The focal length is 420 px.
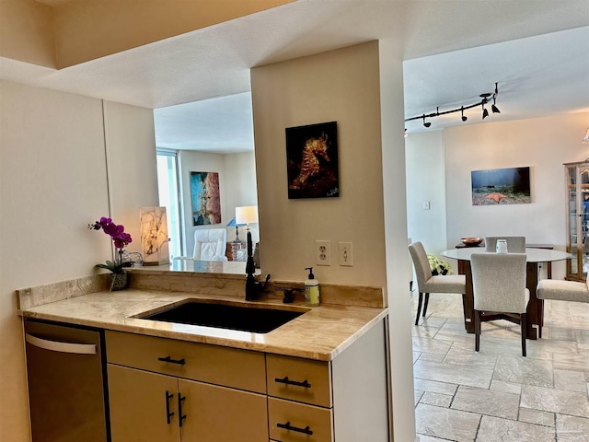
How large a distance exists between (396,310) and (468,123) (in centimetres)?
469

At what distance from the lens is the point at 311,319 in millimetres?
1856

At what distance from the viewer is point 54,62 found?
2.16 meters

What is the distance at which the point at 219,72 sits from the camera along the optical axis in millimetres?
2293

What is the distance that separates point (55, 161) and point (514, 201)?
18.6ft

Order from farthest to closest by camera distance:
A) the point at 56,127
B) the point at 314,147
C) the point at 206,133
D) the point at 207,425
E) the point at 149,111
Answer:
1. the point at 206,133
2. the point at 149,111
3. the point at 56,127
4. the point at 314,147
5. the point at 207,425

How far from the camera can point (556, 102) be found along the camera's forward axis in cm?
479

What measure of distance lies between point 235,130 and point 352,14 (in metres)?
4.07

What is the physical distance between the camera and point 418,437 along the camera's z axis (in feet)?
7.84

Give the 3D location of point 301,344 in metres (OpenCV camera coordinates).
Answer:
(0.03, 0.45, 1.53)

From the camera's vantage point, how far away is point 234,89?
2658 mm

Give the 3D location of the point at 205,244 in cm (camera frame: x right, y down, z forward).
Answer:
(-140, 37, 664)

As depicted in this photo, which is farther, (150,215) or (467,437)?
(150,215)

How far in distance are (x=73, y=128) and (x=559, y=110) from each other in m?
5.44

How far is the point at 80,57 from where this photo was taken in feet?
6.88

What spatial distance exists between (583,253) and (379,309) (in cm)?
488

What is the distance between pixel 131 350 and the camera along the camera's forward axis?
1.90 metres

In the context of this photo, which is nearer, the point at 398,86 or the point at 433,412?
the point at 398,86

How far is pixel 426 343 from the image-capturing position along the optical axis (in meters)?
3.99

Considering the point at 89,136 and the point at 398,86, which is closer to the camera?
the point at 398,86

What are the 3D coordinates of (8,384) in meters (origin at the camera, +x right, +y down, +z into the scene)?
(-1.56, 0.89, 2.30)

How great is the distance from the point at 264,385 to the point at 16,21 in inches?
79.8

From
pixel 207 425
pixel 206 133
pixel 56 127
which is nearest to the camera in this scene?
pixel 207 425
